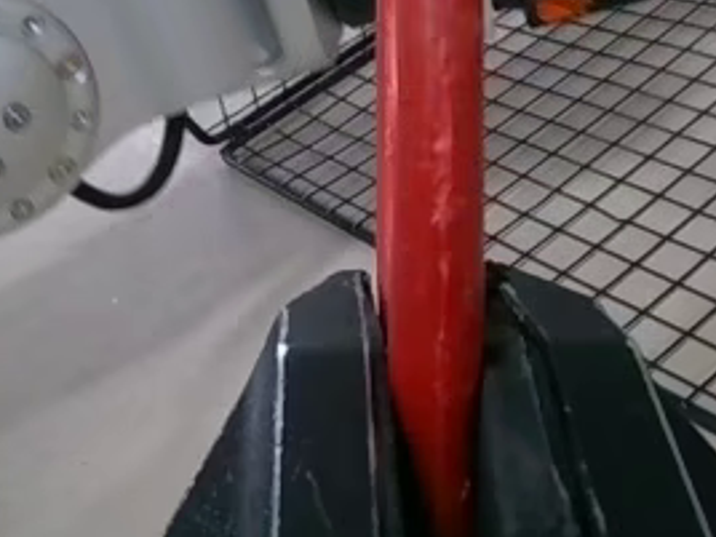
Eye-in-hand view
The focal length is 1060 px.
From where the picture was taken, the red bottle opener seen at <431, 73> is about 7 cm away.
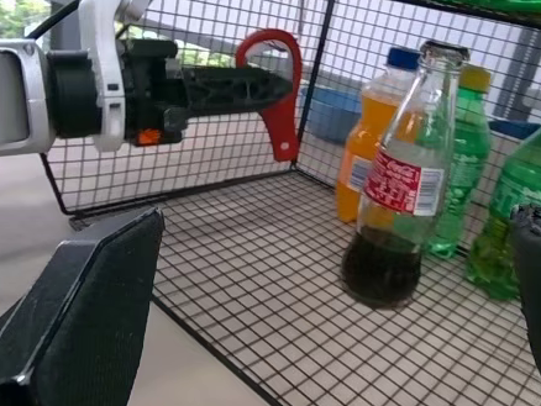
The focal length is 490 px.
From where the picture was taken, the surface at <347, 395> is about 26 cm away.
